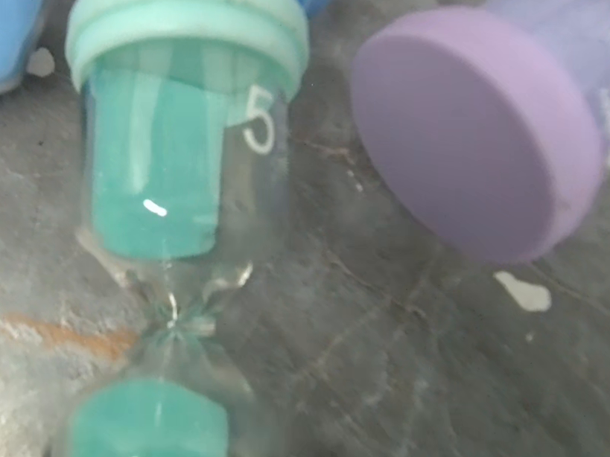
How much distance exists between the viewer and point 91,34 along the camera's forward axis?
72 mm

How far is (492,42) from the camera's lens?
80mm

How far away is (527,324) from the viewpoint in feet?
0.40

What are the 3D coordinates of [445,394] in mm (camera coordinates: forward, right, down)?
(114, 26, 31)

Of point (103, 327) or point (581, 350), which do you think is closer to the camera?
point (103, 327)

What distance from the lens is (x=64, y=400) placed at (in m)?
0.10

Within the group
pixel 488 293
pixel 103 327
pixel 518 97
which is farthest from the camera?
pixel 488 293

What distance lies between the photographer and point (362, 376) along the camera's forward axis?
11.1 cm

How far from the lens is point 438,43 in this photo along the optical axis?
8.1cm

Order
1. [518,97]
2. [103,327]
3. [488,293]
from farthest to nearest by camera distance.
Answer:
[488,293] → [103,327] → [518,97]

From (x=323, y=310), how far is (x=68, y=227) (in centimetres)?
5.7

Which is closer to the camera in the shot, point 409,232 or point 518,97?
point 518,97

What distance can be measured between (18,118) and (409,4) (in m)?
0.10

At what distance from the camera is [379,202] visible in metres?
0.12

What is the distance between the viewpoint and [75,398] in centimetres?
9.6

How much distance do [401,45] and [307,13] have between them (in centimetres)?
2.1

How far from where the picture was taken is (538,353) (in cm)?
12.0

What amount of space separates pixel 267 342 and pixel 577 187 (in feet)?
0.19

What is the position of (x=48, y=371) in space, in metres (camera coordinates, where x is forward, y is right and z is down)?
(0.095, -0.053, 0.028)

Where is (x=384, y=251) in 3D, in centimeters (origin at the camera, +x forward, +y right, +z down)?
(11.6, 1.5, 0.4)

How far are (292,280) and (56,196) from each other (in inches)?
2.13

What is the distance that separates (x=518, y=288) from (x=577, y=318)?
12 mm

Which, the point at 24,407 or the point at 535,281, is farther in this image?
the point at 535,281
